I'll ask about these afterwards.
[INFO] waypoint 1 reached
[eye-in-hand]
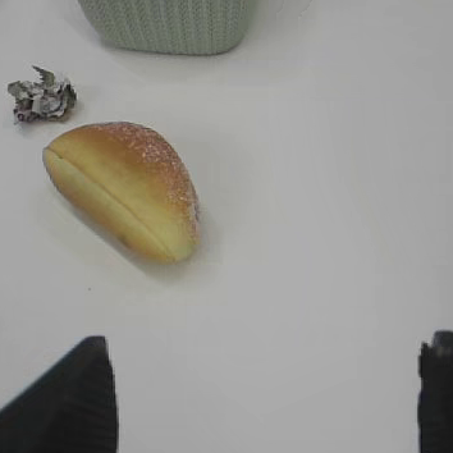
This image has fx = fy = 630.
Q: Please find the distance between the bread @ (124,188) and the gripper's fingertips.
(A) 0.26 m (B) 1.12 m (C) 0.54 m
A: A
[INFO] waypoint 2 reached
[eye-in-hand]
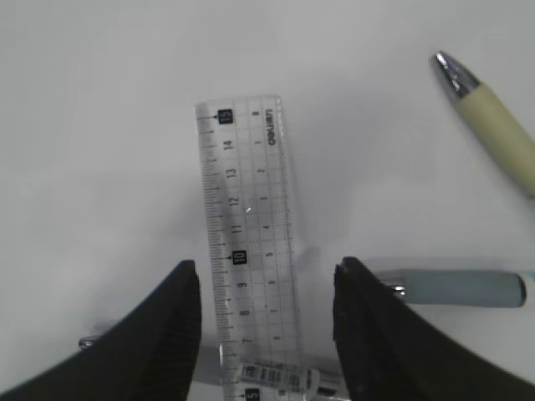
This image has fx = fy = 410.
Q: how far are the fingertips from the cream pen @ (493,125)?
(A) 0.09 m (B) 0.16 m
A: A
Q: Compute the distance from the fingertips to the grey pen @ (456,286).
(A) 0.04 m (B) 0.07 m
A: B
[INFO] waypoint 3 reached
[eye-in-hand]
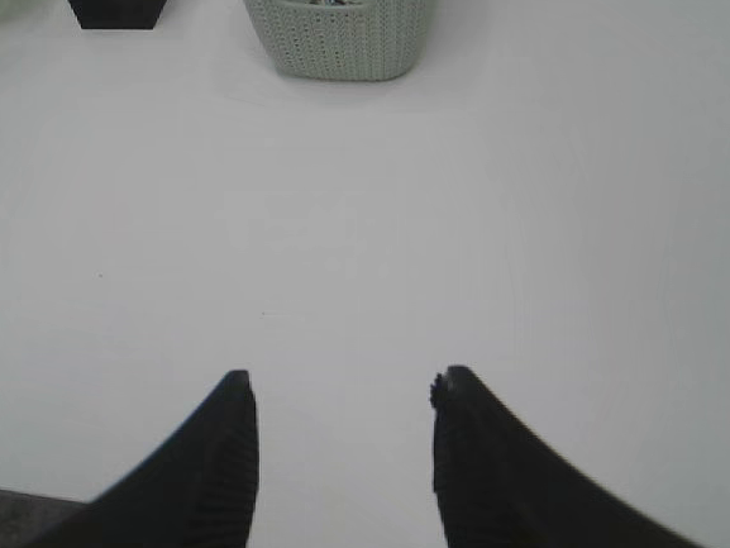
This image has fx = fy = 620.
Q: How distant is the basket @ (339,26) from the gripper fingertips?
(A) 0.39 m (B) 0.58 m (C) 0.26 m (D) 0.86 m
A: A
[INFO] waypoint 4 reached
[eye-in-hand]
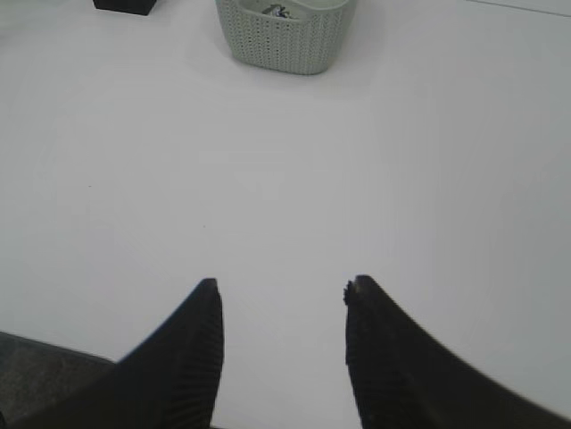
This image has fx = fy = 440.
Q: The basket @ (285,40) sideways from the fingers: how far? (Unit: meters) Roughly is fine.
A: right by 0.01 m
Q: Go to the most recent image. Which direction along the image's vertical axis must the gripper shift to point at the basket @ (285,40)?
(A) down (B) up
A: B
